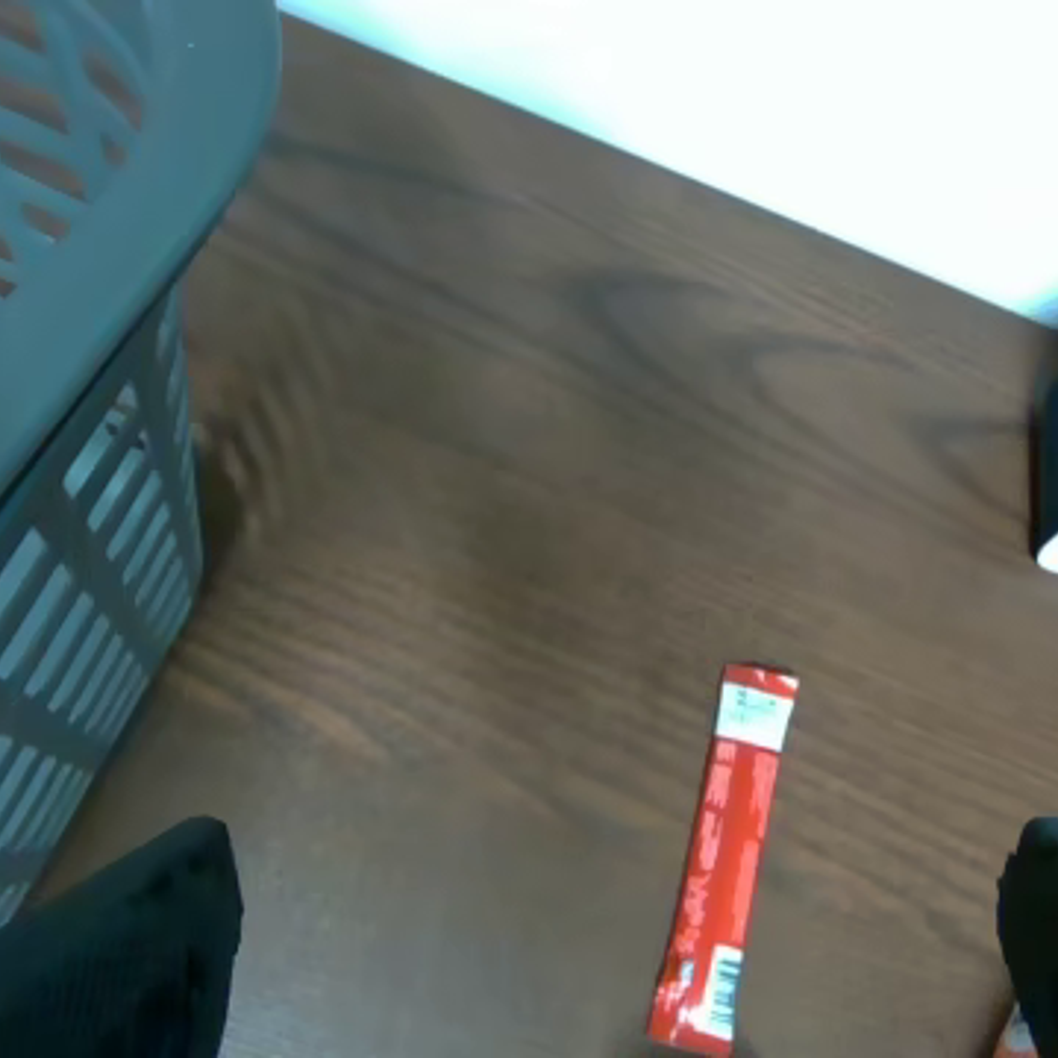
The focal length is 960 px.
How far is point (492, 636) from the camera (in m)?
0.42
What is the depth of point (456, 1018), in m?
0.36
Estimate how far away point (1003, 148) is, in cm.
47.4
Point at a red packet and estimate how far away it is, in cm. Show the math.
Position in the image: (727, 856)
Edge pixels: (687, 852), (759, 866)
Size in the image = sqrt((759 - 687)**2 + (866 - 852)**2) = 73 px
Physical size ~ 3.2 cm
Distance from the camera = focal length * physical size / size in the image = 960 * 3.2 / 73 = 42.1 cm
